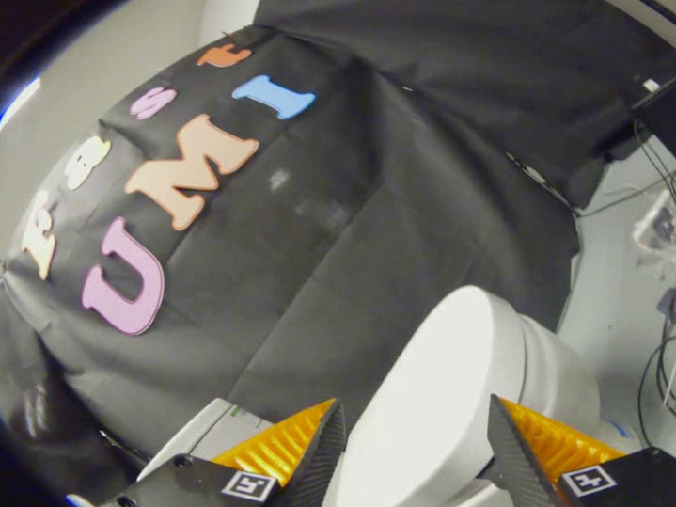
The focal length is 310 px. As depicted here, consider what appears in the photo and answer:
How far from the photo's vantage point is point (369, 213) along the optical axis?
0.80 m

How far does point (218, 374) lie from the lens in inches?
26.20

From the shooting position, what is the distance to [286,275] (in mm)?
740

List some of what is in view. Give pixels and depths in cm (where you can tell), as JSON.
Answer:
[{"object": "white tank", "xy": [221, 424], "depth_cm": 41.8}, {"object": "bowl", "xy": [558, 378]}]

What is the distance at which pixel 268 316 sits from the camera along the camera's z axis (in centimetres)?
71.0

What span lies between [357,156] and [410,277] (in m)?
0.42

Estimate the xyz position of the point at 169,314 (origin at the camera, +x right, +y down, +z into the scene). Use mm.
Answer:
(-451, 159, 707)

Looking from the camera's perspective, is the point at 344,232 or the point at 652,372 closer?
the point at 652,372

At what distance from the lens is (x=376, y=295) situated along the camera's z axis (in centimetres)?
73.0

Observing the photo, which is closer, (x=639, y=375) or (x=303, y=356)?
(x=639, y=375)

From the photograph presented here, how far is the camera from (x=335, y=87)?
920 millimetres

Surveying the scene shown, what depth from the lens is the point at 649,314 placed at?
35.5 centimetres

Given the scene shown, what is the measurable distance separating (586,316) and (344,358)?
2.027 ft

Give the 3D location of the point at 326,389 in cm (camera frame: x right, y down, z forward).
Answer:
(-4.2, 35.7, 65.5)

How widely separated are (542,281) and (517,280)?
0.293 ft

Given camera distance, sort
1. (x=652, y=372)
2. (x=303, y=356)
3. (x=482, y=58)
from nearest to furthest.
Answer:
(x=652, y=372) → (x=303, y=356) → (x=482, y=58)

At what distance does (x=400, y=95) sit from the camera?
921mm

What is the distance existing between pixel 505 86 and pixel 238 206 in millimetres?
929
